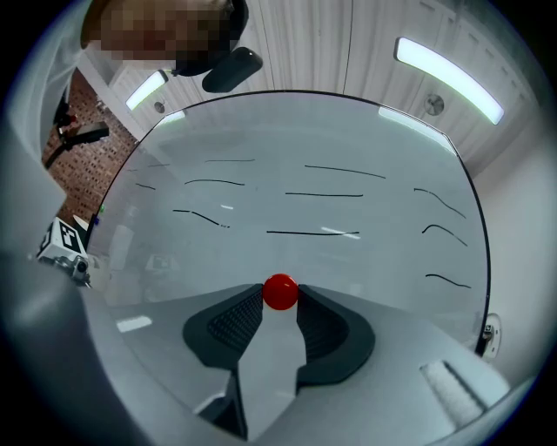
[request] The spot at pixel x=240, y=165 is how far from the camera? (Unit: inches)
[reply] 7.9 inches.
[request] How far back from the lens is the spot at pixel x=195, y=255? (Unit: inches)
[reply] 6.1 inches.
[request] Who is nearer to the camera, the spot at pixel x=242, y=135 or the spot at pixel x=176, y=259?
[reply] The spot at pixel x=176, y=259.
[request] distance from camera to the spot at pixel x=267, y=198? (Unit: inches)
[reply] 6.8 inches.
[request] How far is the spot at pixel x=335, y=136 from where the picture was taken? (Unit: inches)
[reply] 8.1 inches.
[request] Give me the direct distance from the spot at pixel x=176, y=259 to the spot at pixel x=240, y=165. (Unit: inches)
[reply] 6.8 inches.
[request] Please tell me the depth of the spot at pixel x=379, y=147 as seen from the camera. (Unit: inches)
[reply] 7.4 inches.
